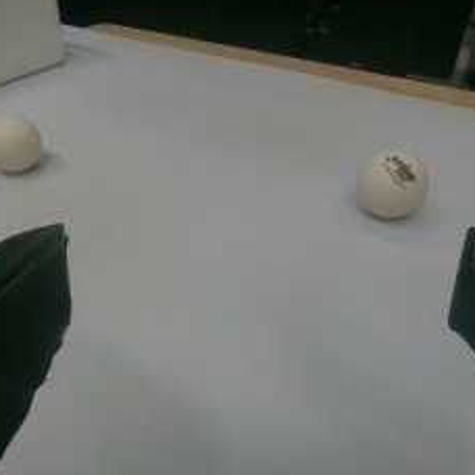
how wide is the white ping-pong ball at x=394, y=178, more than 0.83 inches? (Y/N)
Answer:
Y
